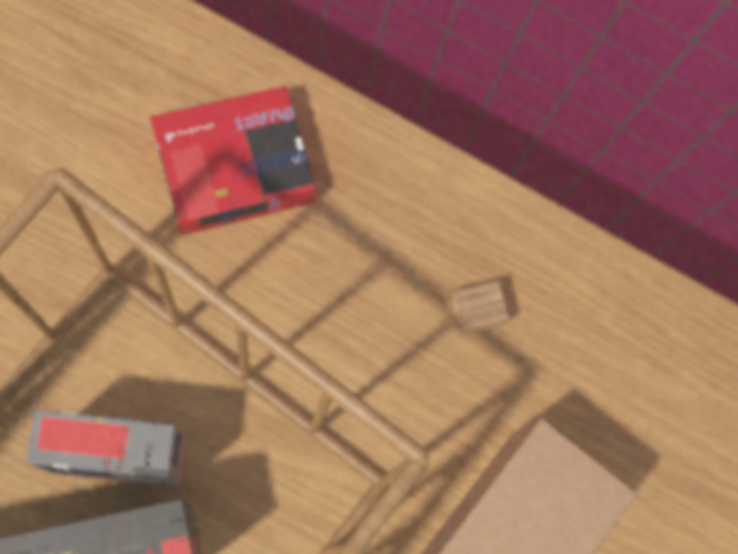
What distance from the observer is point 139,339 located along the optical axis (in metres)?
0.692

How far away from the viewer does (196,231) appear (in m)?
0.707

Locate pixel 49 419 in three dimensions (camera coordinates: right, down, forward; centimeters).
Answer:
(-16.5, 7.4, 59.4)

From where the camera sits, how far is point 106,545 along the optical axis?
1.870 feet

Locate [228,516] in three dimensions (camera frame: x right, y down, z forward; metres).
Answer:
(-0.083, 0.141, 0.672)

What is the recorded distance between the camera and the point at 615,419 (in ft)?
2.319

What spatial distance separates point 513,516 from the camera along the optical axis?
61.1 cm

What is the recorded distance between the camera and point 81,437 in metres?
0.593

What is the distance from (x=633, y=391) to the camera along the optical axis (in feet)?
2.337

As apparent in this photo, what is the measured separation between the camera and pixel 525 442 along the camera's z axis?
24.46 inches

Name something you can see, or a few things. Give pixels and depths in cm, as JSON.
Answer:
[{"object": "block", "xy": [477, 309], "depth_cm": 69.0}, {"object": "box", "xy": [511, 550], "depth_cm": 60.7}]
